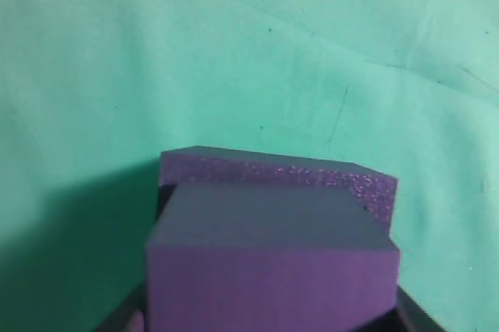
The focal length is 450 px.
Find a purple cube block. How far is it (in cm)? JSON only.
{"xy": [265, 273], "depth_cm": 9.5}
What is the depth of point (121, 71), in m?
0.229
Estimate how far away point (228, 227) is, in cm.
10.3
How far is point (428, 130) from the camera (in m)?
0.234
